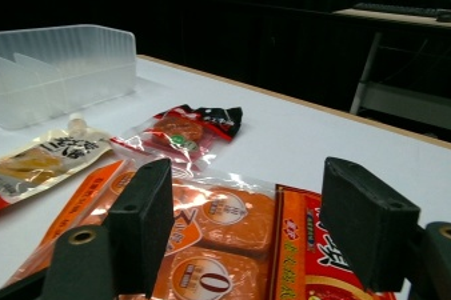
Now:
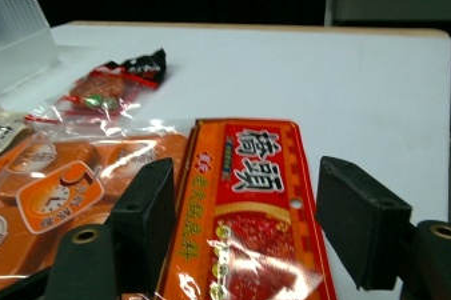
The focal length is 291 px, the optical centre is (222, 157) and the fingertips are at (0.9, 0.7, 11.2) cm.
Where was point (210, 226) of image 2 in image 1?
[303, 293]
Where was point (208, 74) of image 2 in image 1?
[278, 140]
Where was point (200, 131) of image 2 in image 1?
[285, 197]
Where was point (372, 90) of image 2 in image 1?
[433, 196]
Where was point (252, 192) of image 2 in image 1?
[337, 269]
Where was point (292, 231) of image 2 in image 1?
out of view
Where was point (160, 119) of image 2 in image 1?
[239, 174]
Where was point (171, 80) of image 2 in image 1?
[243, 138]
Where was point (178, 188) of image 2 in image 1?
[272, 250]
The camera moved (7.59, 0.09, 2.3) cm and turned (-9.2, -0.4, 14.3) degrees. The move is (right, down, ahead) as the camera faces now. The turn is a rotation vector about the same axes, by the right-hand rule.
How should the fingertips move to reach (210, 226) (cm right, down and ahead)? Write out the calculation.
Same point in image 1: (303, 293)
Lens distortion: small
Without the rotation = (303, 293) rotated by (9.2, 0.4, -14.3) degrees = (325, 218)
Parallax in x = 325 - 210 = 115 px
Pixels from centre = 325 - 222 = 103 px
Depth = (focal length * move right - pixels from centre * move ahead) / parallax = (291 * 7.59 - 103 * 2.3) / 115 = (2208.69 - 236.9) / 115 = 1971.79 / 115 = 17.1 cm
Right of the camera = (x - centre x) * depth / focal length = (210 - 222) * 17.1 / 291 = -0.7 cm
Down from the camera = (y - centre y) * depth / focal length = (226 - 157) * 17.1 / 291 = 4.1 cm
From the fingertips = (right, down, depth) - fingertips = (-0.7, 4.1, 17.1) - (0.9, 0.7, 11.2) = (-1.6, 3.4, 5.9) cm
If I closed now, would that point be between the fingertips? no
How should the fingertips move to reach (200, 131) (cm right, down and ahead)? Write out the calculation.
Same point in image 1: (285, 197)
Lens distortion: small
Without the rotation = (285, 197) rotated by (9.2, 0.4, -14.3) degrees = (289, 134)
Parallax in x = 289 - 200 = 89 px
Pixels from centre = 289 - 222 = 67 px
Depth = (focal length * move right - pixels from centre * move ahead) / parallax = (291 * 7.59 - 67 * 2.3) / 89 = (2208.69 - 154.1) / 89 = 2054.59 / 89 = 23.1 cm
Right of the camera = (x - centre x) * depth / focal length = (200 - 222) * 23.1 / 291 = -1.7 cm
Down from the camera = (y - centre y) * depth / focal length = (131 - 157) * 23.1 / 291 = -2.1 cm
From the fingertips = (right, down, depth) - fingertips = (-1.7, -2.1, 23.1) - (0.9, 0.7, 11.2) = (-2.6, -2.8, 11.9) cm
If I closed now, would that point be between the fingertips? no
